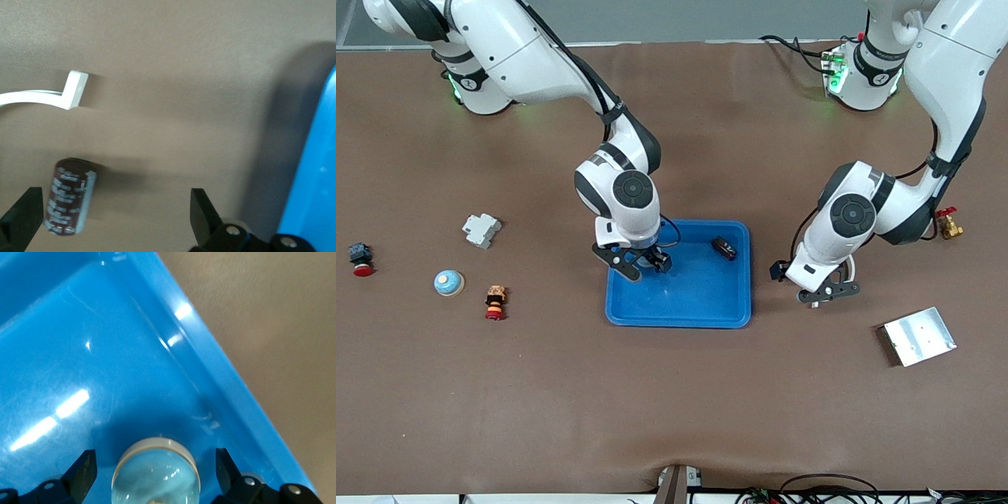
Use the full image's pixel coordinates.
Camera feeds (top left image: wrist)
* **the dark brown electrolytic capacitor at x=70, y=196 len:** 0.053 m
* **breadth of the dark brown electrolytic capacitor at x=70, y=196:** 0.029 m
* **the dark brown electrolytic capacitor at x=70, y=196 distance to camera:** 0.167 m
